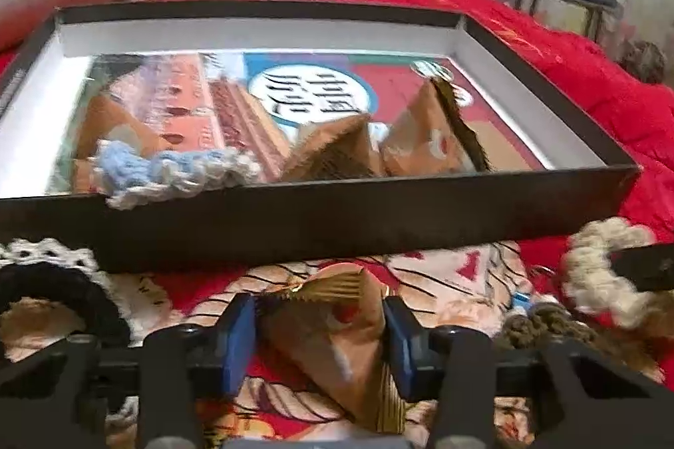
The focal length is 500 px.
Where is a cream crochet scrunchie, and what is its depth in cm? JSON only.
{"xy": [587, 269], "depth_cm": 18.5}
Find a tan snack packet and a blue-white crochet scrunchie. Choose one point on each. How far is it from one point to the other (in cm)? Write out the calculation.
Tan snack packet: pixel (324, 343), depth ≈ 13.4 cm
Blue-white crochet scrunchie: pixel (171, 173), depth ≈ 15.4 cm
Gap across the image ≈ 6.8 cm
Depth gap = 15.4 - 13.4 = 2.0 cm
Total distance = √(gap across the image² + depth gap²) = √(6.8² + 2.0²) = 7.1 cm
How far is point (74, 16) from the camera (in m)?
0.309
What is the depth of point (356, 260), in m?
0.199
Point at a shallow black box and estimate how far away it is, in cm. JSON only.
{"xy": [297, 223], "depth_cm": 18.3}
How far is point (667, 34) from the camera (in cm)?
203.5
